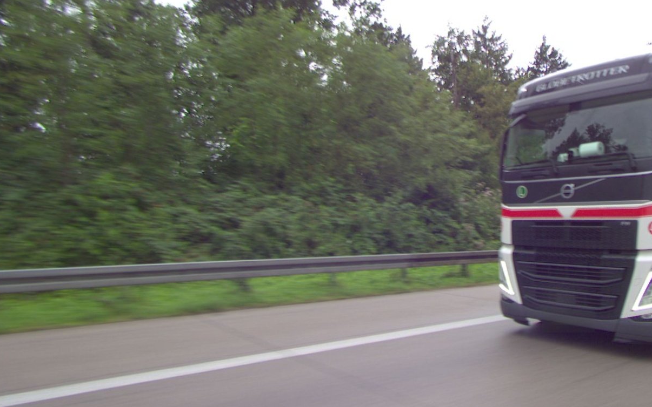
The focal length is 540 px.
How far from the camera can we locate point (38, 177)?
47.0 feet

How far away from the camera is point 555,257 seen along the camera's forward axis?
6.59 metres

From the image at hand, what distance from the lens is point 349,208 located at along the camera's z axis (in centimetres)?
1832

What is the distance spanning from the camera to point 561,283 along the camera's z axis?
21.2ft

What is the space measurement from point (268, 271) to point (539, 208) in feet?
17.0

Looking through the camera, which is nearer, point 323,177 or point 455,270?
point 455,270

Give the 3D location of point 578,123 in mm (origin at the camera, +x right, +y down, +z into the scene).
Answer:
(3953, -1213, 8034)

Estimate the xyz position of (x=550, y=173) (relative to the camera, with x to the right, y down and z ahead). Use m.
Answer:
(2.89, -0.37, 6.63)

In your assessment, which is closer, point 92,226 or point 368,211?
point 92,226

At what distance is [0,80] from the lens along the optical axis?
14.9 metres

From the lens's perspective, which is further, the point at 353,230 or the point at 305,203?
the point at 305,203

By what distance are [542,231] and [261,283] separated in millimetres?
6993

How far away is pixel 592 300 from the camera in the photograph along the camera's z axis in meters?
6.08

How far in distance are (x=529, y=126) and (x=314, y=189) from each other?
11644 mm

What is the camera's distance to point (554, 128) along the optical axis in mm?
7912

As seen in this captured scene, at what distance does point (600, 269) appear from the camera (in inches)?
235

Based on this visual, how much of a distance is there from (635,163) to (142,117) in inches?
566

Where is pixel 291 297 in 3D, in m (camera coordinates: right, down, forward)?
(-0.62, 1.68, 10.00)

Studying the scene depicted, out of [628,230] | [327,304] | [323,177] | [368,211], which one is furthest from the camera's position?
[323,177]

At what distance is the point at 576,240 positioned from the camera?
6.24m

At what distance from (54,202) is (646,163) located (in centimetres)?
1157

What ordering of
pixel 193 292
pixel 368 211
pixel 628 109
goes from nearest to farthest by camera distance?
pixel 628 109, pixel 193 292, pixel 368 211

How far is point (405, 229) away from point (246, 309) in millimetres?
8687
